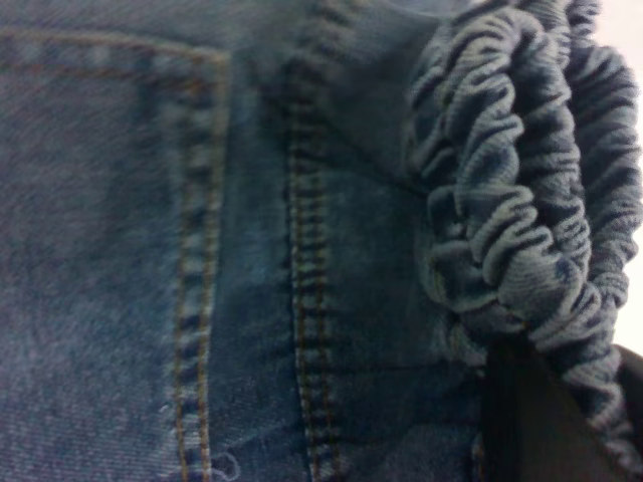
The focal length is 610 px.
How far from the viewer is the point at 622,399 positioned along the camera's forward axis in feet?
0.34

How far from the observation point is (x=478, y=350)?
0.12m

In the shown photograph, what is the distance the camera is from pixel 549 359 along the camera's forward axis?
110 mm

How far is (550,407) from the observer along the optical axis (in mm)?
98

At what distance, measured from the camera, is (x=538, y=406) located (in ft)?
0.32
